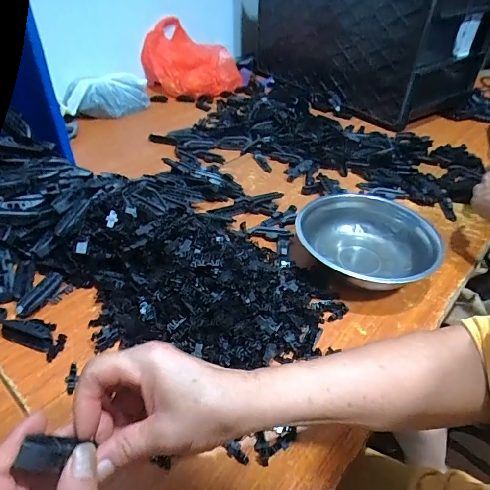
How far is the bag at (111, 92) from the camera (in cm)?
96.9
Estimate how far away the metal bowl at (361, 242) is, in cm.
55.9
